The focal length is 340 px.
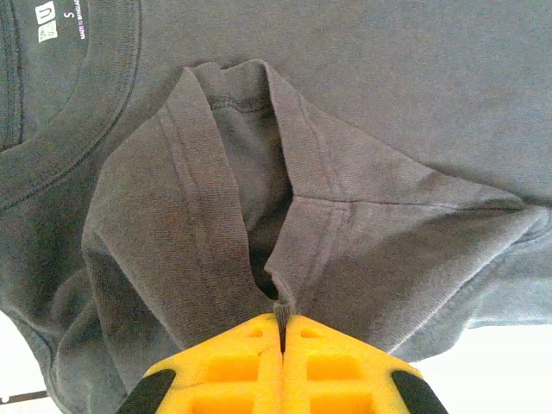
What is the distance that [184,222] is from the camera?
0.133 meters

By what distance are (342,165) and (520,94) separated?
10.5cm

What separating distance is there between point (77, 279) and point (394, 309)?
5.58 inches

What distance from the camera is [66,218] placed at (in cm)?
16.4

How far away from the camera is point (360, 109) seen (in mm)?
174

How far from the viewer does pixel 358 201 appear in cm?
16.1

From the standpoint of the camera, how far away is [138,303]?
0.145 meters

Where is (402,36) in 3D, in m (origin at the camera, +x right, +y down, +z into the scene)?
(0.067, -0.091, 0.178)

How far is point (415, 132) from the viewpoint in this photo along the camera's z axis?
0.570ft

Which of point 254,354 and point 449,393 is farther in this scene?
point 449,393

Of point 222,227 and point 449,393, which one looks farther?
point 449,393

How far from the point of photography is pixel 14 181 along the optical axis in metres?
0.161

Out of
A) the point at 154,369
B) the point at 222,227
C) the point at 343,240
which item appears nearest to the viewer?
the point at 154,369

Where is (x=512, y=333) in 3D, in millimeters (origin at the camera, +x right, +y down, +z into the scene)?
(116, 61, 165)

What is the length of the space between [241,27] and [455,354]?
0.196m

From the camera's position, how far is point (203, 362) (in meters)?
0.067

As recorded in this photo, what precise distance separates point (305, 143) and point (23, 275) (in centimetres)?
14.4
